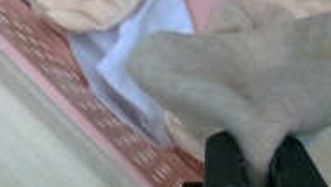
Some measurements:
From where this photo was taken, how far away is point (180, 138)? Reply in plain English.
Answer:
The camera is 27.9 centimetres from point (180, 138).
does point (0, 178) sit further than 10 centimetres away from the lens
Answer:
yes
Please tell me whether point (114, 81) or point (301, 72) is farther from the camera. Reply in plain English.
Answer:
Point (114, 81), it's more distant.
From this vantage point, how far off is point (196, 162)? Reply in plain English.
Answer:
I'd estimate 28.8 centimetres.
